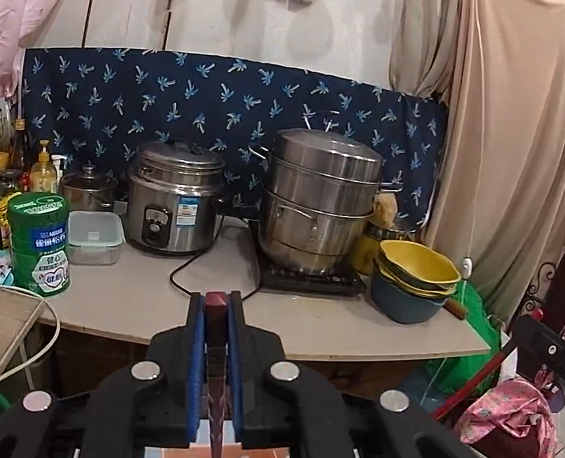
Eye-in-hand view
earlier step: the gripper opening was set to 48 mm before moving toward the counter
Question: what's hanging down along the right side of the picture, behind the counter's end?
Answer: a beige curtain

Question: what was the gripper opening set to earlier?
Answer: 48 mm

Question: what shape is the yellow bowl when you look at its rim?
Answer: its rim is round.

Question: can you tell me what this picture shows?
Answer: a gripper in front of a kitchen counter with cooking pots, a rice cooker, a green tin and some stacked bowls, with a dark blue patterned cloth behind them.

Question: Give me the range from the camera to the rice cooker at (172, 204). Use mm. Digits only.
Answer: 802

